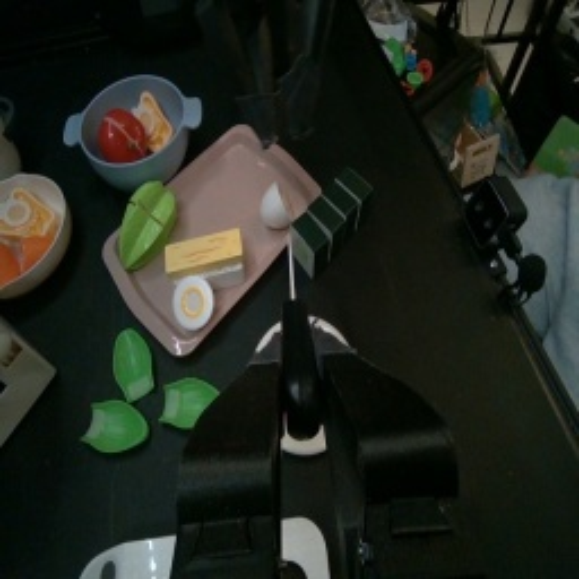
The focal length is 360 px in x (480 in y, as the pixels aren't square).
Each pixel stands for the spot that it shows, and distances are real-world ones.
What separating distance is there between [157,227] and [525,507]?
0.378 metres

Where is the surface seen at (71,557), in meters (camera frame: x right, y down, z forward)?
(-0.167, 0.151, 0.267)

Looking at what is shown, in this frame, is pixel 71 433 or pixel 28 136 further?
pixel 28 136

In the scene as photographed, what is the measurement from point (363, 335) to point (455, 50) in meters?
0.888

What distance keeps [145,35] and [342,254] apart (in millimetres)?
389

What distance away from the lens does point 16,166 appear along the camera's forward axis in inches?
16.15

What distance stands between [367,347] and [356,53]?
356 millimetres

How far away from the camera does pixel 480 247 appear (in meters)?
0.378

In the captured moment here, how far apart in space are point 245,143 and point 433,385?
29.2cm

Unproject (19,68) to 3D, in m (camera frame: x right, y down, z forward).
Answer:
(-0.396, -0.245, 0.513)

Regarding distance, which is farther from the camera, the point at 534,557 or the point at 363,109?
the point at 363,109

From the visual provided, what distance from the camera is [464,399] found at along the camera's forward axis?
318 mm

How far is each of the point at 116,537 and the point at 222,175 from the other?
288 mm

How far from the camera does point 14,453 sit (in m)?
0.297

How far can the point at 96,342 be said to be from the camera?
336 millimetres

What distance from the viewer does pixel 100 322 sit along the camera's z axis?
0.344 meters

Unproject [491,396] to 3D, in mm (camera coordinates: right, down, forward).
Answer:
(183, 72, 320)

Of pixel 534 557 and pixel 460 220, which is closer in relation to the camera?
pixel 534 557

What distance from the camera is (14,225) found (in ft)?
1.174

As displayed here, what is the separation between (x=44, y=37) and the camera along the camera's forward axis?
21.39 inches

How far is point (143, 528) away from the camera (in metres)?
0.273
